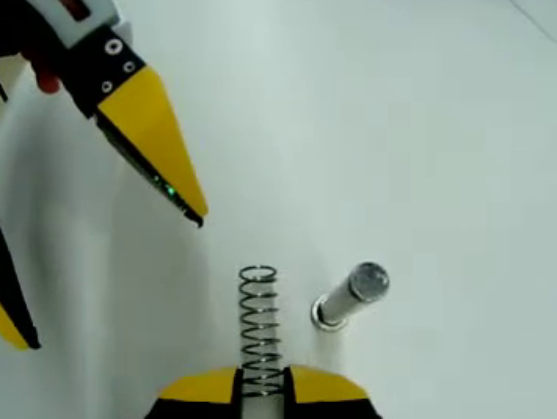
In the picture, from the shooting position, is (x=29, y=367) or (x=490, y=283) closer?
(x=29, y=367)

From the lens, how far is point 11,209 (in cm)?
14.8

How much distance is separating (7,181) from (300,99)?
0.19m

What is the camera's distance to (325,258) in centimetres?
14.8

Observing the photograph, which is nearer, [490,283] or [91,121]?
[490,283]

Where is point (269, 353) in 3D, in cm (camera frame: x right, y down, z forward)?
(-0.3, 5.9, 12.7)

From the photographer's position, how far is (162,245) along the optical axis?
146 millimetres

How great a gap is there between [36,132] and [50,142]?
20 millimetres

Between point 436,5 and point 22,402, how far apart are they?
46.7 centimetres

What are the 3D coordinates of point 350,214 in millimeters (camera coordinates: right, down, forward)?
(35, 2, 159)

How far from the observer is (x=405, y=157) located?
177 millimetres

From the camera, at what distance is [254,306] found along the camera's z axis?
0.14 m

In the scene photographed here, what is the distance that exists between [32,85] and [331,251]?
253 mm

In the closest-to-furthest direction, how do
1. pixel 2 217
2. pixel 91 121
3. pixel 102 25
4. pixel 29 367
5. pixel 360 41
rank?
pixel 102 25 < pixel 29 367 < pixel 2 217 < pixel 91 121 < pixel 360 41

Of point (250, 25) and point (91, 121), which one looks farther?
point (250, 25)

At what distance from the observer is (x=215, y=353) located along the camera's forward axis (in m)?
0.13

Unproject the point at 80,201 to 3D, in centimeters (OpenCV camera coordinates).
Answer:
(-10.4, -0.4, 15.3)

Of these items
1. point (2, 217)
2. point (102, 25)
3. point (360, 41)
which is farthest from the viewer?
point (360, 41)

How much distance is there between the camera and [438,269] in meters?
0.15

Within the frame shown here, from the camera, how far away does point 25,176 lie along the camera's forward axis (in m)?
0.16

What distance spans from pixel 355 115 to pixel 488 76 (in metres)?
0.15

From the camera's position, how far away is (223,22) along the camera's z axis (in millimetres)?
231

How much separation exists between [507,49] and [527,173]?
7.01 inches
